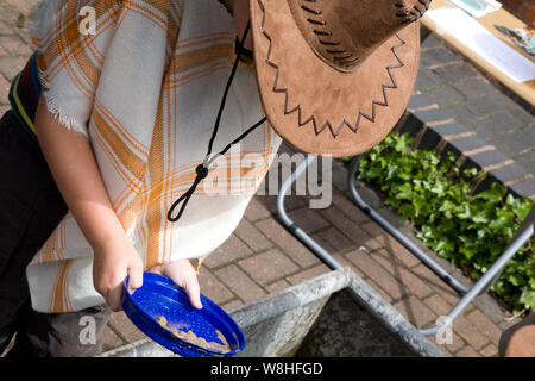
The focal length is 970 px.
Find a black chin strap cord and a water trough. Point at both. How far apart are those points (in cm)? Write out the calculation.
Black chin strap cord: at (208, 155), depth ≈ 137.5 cm
Water trough: at (316, 325), depth ≈ 177.3 cm
Difference in the image plane ≈ 34.3 cm
Depth difference = 177.3 - 137.5 = 39.8 cm
Total distance = sqrt(difference in the image plane^2 + depth difference^2) = sqrt(34.3^2 + 39.8^2) = 52.5 cm
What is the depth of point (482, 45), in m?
2.14
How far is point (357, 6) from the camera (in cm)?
125.9
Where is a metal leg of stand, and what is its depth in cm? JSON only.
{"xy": [398, 233], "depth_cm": 245.9}
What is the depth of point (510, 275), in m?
2.44
